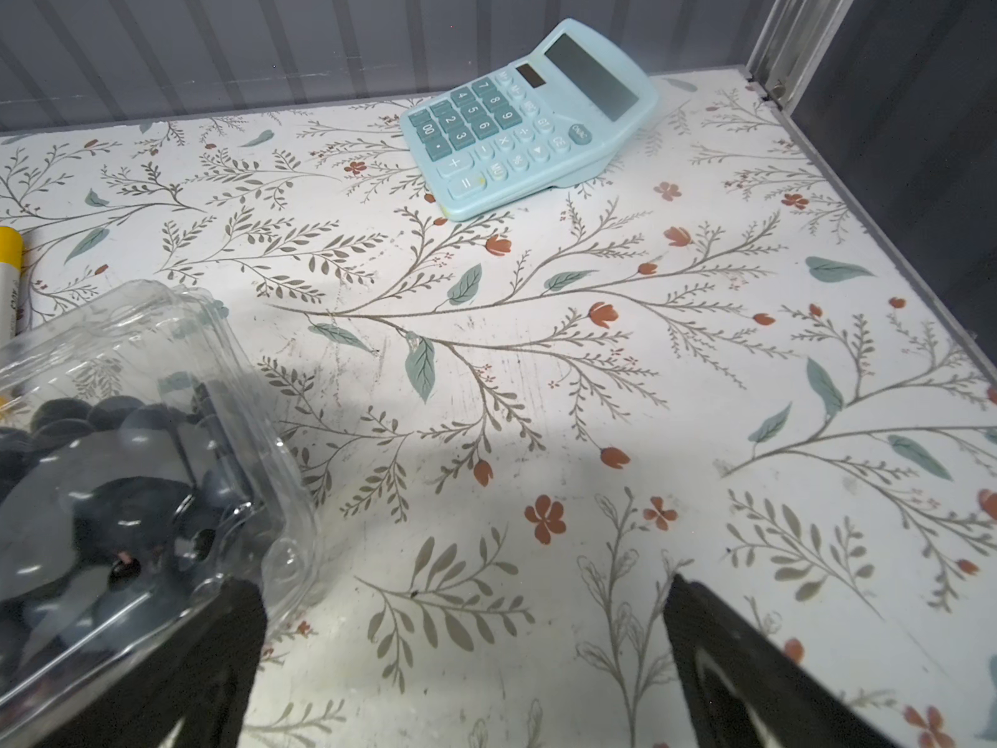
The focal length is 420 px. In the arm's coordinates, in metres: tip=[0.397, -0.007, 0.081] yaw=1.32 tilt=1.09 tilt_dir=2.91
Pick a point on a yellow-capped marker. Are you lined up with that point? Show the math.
Yellow-capped marker: pixel (0, 285)
Spot straight below the gripper: (482, 637)
Gap right in the picture ≈ -0.274 m
Gap up in the picture ≈ 0.160 m
Picture right, in the arm's axes = (cos(yaw), sin(yaw)) = (cos(1.32), sin(1.32)) = (0.248, 0.969)
Picture up, in the arm's axes = (-sin(yaw), cos(yaw)) = (-0.969, 0.248)
Move = gap right × picture right + gap up × picture up = -0.274 × (0.248, 0.969) + 0.160 × (-0.969, 0.248) = (-0.223, -0.226) m
Goal = tip + move = (0.397, -0.007) + (-0.223, -0.226) = (0.174, -0.233) m
Length of the move = √((-0.223)² + (-0.226)²) = 0.317 m
Lined up (within 0.02 m)? 0.317 ≥ 0.02, so no
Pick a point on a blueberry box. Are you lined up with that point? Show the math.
Blueberry box: pixel (87, 493)
Spot straight below the gripper: (482, 637)
Gap right in the picture ≈ -0.105 m
Gap up in the picture ≈ 0.026 m
Picture right, in the arm's axes = (cos(yaw), sin(yaw)) = (cos(1.32), sin(1.32)) = (0.248, 0.969)
Picture up, in the arm's axes = (-sin(yaw), cos(yaw)) = (-0.969, 0.248)
Move = gap right × picture right + gap up × picture up = -0.105 × (0.248, 0.969) + 0.026 × (-0.969, 0.248) = (-0.051, -0.095) m
Goal = tip + move = (0.397, -0.007) + (-0.051, -0.095) = (0.346, -0.102) m
Length of the move = √((-0.051)² + (-0.095)²) = 0.108 m
Lined up (within 0.02 m)? 0.108 ≥ 0.02, so no
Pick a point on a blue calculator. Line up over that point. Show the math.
Blue calculator: pixel (526, 123)
Spot straight below the gripper: (482, 637)
Gap right in the picture ≈ 0.033 m
Gap up in the picture ≈ 0.266 m
Picture right, in the arm's axes = (cos(yaw), sin(yaw)) = (cos(1.32), sin(1.32)) = (0.248, 0.969)
Picture up, in the arm's axes = (-sin(yaw), cos(yaw)) = (-0.969, 0.248)
Move = gap right × picture right + gap up × picture up = 0.033 × (0.248, 0.969) + 0.266 × (-0.969, 0.248) = (-0.250, 0.098) m
Goal = tip + move = (0.397, -0.007) + (-0.250, 0.098) = (0.147, 0.091) m
Length of the move = √((-0.250)² + 0.098²) = 0.269 m
Lined up to begin with (within 0.02 m)? 0.269 ≥ 0.02, so no
